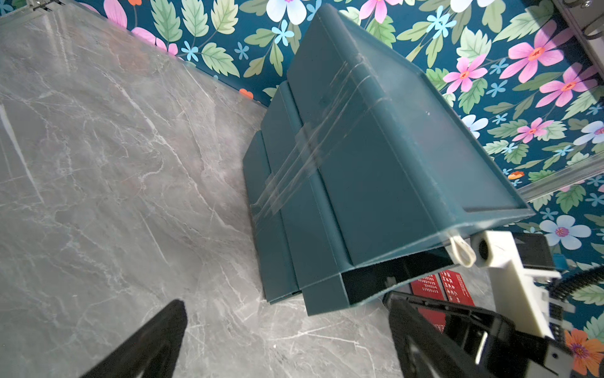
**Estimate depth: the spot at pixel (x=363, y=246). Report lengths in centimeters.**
15.3 centimeters

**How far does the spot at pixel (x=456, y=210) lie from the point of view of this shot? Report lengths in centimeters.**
12.1 centimeters

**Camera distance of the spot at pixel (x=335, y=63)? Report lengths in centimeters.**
18.5 centimeters

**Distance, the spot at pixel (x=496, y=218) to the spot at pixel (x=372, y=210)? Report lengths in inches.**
3.7 inches

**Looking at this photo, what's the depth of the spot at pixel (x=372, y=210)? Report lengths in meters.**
0.146 meters

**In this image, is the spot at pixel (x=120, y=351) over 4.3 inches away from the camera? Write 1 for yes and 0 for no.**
0

